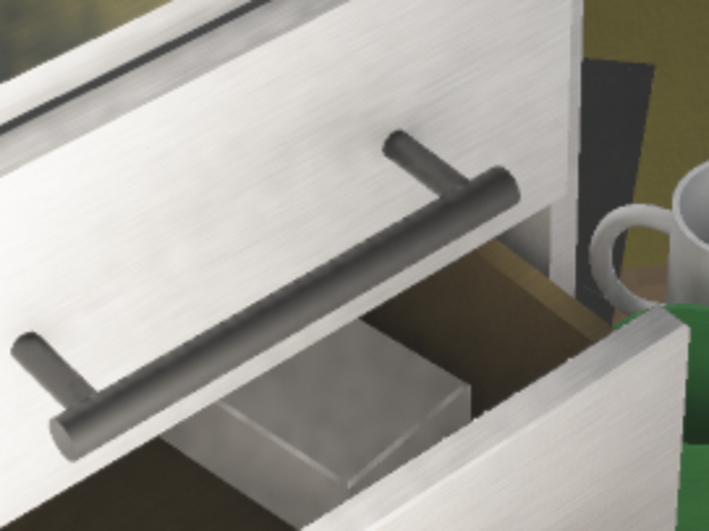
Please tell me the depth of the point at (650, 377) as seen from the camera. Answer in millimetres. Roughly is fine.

The point at (650, 377) is at a depth of 642 mm.

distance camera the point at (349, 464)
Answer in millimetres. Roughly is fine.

The point at (349, 464) sits 696 mm from the camera.

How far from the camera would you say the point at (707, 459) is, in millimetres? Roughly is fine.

The point at (707, 459) lies at roughly 943 mm from the camera.

